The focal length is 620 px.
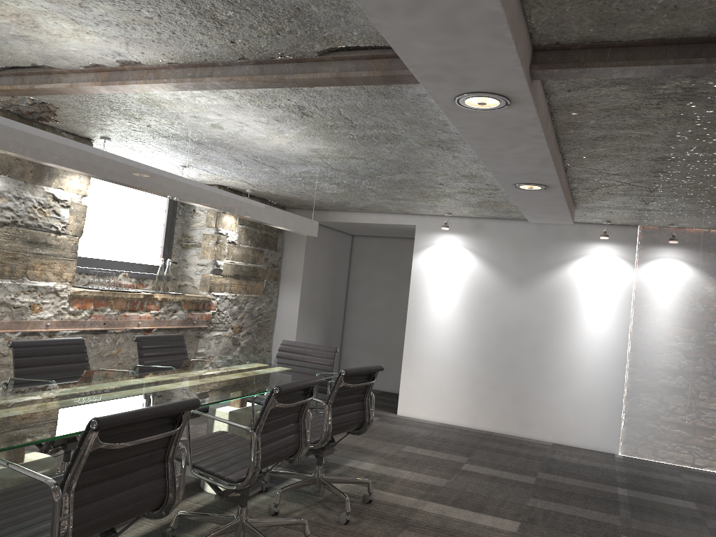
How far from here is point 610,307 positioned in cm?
589

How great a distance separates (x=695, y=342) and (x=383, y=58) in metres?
1.44

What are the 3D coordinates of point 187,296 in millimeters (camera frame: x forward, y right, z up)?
(5607, -1540, -250)

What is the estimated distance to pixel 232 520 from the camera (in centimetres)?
287

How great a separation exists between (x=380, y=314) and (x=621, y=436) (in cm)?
352

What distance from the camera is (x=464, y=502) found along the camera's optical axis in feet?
12.9

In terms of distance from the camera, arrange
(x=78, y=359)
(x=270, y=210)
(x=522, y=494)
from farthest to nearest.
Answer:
(x=522, y=494) → (x=270, y=210) → (x=78, y=359)

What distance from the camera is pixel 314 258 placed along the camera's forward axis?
737 cm

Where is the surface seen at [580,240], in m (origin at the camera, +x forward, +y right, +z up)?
(6.03, 2.17, 0.28)

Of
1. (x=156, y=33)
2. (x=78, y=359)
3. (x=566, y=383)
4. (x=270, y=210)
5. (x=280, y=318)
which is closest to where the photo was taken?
(x=156, y=33)

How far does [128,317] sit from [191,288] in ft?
3.67

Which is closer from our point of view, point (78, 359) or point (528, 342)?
point (78, 359)

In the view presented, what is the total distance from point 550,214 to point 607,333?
172 centimetres

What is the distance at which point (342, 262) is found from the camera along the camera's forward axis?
8145 mm

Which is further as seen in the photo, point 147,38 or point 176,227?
point 176,227

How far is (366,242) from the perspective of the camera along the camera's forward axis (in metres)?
8.33

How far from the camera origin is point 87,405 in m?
2.42

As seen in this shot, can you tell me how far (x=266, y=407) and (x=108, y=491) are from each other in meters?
0.79

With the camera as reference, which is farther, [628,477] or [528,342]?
[528,342]

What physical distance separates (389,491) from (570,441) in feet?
8.77

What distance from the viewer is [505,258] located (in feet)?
20.6

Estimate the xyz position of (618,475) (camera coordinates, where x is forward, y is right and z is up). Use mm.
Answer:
(5001, 2101, -1672)

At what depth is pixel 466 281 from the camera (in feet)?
21.0
